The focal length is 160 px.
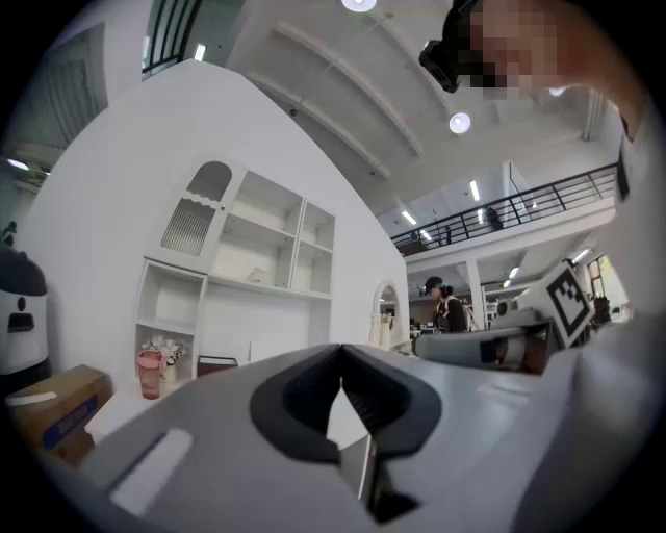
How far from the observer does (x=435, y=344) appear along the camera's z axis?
0.11 m

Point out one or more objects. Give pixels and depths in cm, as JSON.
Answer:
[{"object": "tissue pack", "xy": [254, 275], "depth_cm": 75.1}]

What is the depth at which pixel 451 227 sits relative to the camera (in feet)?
13.59

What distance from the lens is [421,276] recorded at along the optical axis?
176.94 inches

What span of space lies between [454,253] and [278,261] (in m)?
3.96

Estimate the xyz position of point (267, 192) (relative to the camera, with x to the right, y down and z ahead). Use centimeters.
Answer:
(-44.4, -48.6, 93.7)

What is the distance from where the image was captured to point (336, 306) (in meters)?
1.32

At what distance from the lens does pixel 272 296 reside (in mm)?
966

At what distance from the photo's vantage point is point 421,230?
4.73 metres

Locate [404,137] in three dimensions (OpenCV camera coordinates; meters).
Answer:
(2.025, -3.743, 3.635)

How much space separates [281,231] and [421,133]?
521.7 cm

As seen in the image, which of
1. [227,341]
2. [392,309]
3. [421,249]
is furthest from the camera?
[421,249]

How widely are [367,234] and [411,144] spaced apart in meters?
4.11

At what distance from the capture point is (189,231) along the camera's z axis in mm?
528

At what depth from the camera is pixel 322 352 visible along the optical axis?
9.5cm

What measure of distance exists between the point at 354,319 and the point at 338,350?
141.0 centimetres

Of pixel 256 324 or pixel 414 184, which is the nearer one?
pixel 256 324

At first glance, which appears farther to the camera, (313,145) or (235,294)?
(313,145)
